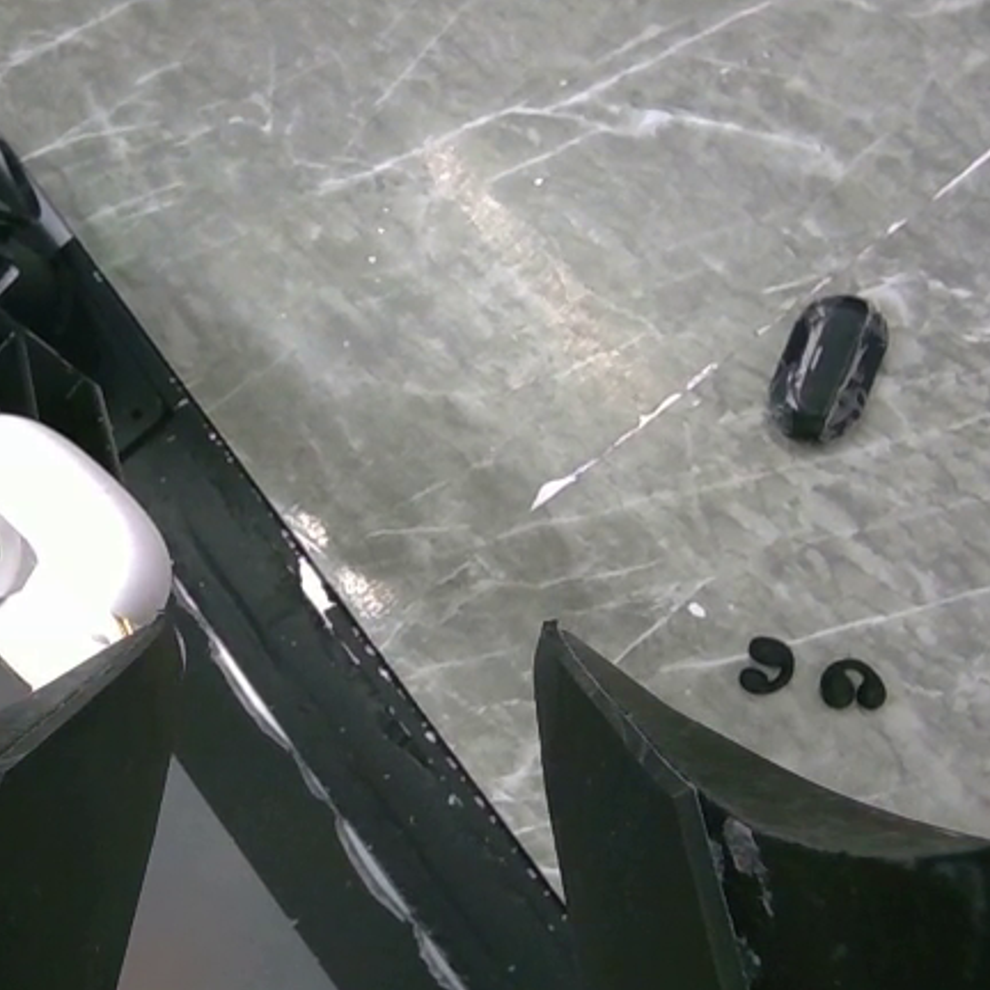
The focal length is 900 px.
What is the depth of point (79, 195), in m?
0.495
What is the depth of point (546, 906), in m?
0.427
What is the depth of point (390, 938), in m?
0.439
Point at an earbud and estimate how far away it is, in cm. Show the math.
Position in the image: (837, 693)
Opposite edges: (821, 684), (883, 684)
Apparent size = 883 - 821 = 62 px
True size ≈ 2.6 cm
Distance from the camera = focal length · true size / apparent size = 900 · 2.6 / 62 = 37.7 cm
